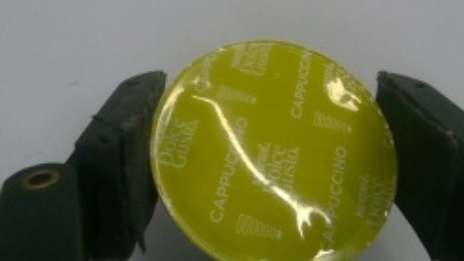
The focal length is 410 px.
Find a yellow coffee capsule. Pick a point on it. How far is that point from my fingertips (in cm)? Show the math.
Where the fingertips would meet: at (264, 96), depth ≈ 11.2 cm
Yellow coffee capsule: at (273, 154), depth ≈ 7.1 cm
Ahead = object depth - fingertip depth = 7.1 - 11.2 = -4.1 cm
Right of the fingertips ≈ -0.2 cm
Down from the fingertips ≈ 0.8 cm
Straight-line distance = √(ahead² + right² + down²) = √((-4.1)² + (-0.2)² + 0.8²) = 4.2 cm
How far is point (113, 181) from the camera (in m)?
0.07
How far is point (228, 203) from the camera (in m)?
0.07
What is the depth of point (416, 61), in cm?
14.8
